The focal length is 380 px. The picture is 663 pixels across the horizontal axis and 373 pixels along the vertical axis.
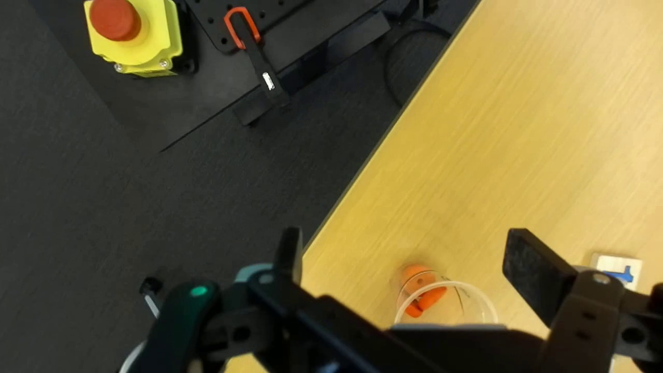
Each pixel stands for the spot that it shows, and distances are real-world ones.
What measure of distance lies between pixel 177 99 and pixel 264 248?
109.2cm

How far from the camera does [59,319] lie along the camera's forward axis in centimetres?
150.8

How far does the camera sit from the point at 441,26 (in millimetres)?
1357

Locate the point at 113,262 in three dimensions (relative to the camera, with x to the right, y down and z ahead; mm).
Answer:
(-852, 285, 1473)

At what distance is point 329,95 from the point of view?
4.552 feet

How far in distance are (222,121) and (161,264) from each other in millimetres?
608

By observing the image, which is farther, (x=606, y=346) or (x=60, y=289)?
(x=60, y=289)

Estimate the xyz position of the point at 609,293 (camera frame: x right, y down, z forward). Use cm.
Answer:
(7.9, 3.0, 10.8)

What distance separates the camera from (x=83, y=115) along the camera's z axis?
1382mm

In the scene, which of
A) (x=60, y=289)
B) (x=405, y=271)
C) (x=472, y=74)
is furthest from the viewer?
(x=60, y=289)

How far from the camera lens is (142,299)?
4.925ft

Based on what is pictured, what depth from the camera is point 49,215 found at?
4.716ft

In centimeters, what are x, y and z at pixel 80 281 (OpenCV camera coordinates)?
(-98.8, 36.2, 148.2)

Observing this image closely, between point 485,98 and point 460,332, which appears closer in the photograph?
point 460,332

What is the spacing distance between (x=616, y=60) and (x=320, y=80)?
106.3 cm

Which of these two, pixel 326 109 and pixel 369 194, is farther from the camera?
pixel 326 109

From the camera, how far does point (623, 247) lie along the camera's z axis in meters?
0.448

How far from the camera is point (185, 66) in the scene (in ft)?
1.417

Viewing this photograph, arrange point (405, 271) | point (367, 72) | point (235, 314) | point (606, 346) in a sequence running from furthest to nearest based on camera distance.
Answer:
point (367, 72)
point (405, 271)
point (235, 314)
point (606, 346)

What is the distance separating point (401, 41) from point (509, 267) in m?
1.341

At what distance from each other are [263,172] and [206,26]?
3.344ft

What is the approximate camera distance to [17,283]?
148.0 cm

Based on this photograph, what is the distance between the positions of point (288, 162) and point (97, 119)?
708mm
